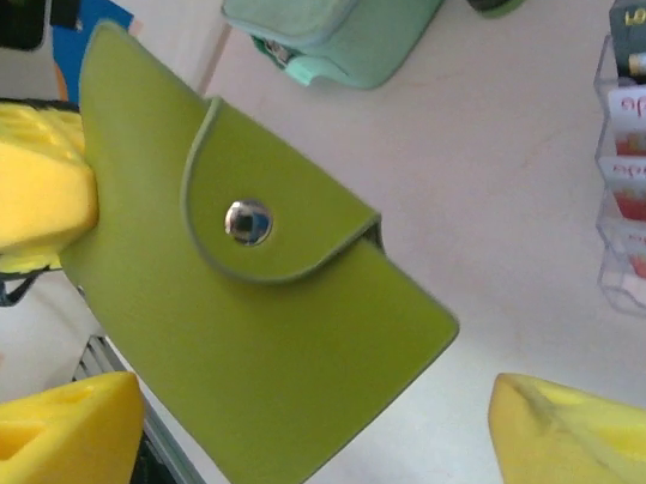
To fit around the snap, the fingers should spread 0.4 inches.
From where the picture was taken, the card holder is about 4.3 inches away.
